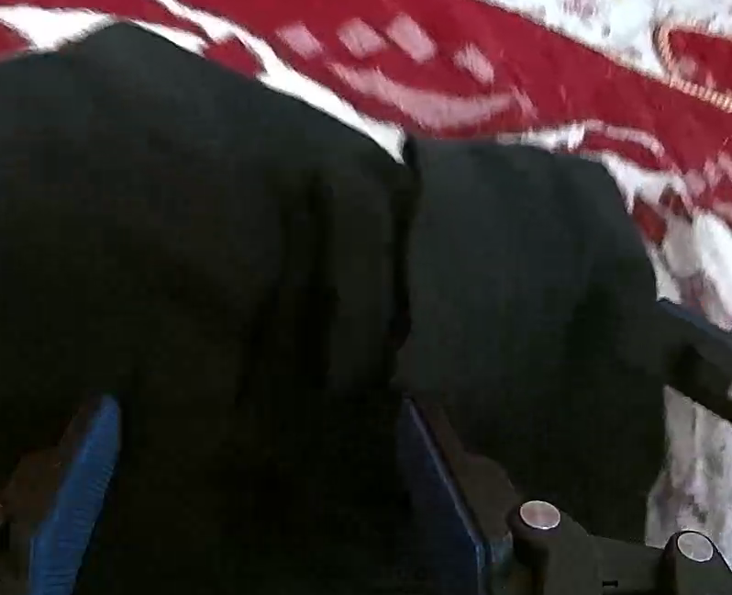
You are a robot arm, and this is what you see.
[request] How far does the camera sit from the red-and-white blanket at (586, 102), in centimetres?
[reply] 28.7 centimetres.
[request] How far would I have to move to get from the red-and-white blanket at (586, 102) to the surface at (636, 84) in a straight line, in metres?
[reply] 0.088 metres.
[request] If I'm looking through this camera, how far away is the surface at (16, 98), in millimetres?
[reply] 114 millimetres.
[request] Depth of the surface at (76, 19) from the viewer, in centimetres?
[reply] 16.1 centimetres.
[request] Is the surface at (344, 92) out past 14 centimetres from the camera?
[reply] Yes.
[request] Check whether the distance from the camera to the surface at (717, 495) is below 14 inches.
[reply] Yes.
